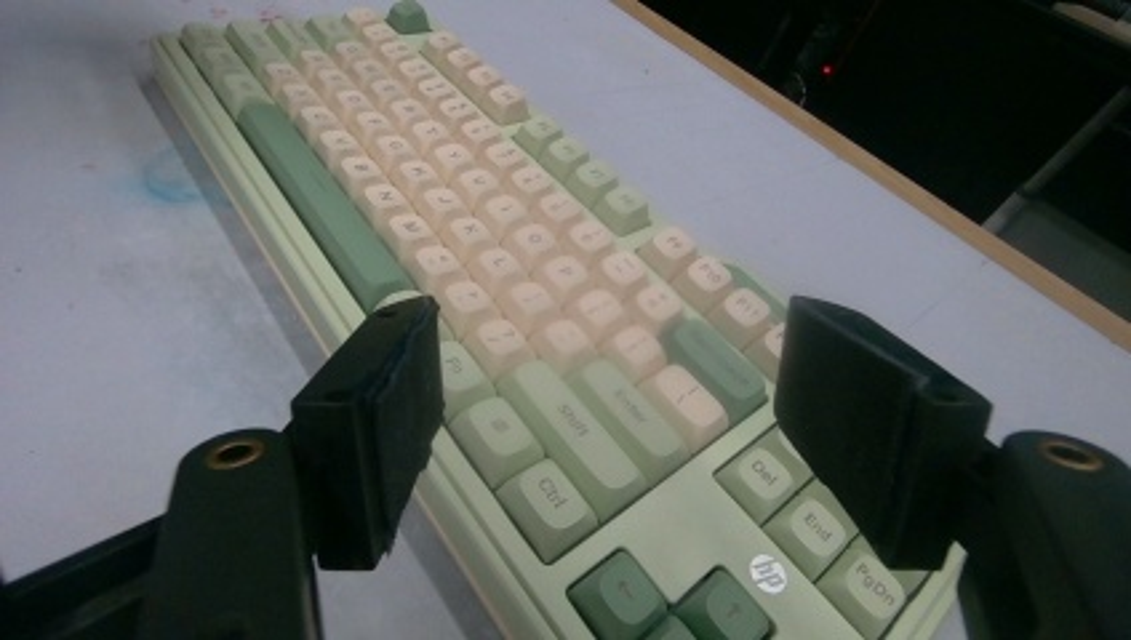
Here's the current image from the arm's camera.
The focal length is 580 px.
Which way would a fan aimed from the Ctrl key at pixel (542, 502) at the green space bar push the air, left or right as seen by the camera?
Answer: Left
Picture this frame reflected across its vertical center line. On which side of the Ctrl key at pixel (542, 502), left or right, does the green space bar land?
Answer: Right
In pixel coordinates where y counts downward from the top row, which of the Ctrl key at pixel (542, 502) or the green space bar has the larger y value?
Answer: The Ctrl key
